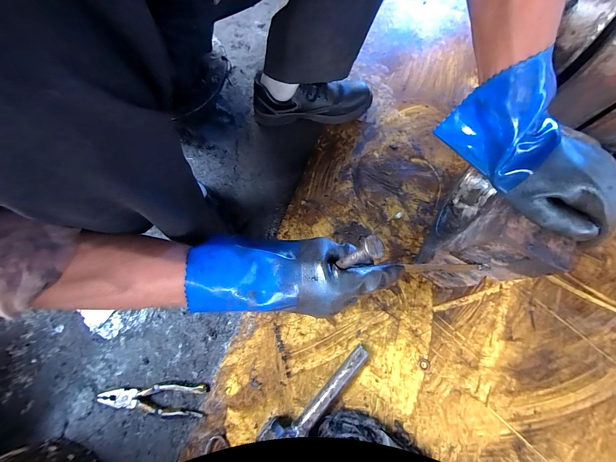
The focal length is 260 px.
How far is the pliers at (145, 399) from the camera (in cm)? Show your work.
Edges: (98, 394), (206, 393)
Physical size parallel to the image plane ≈ 18.8 cm
Size in pixels = √((206 - 98)² + (394 - 393)²) = 108 px
Distance = focal length · physical size / size in pixels = 260 · 18.8 / 108 = 45.3 cm
